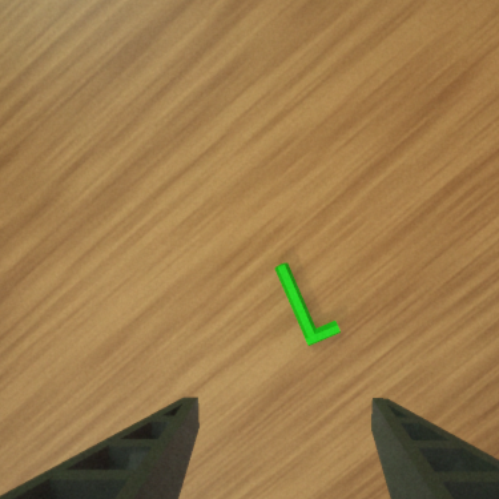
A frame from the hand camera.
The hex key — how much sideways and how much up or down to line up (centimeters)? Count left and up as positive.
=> -0.9, 0.7
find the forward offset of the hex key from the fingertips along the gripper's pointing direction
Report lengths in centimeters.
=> 10.6
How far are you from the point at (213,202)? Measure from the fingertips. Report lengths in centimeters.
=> 13.3
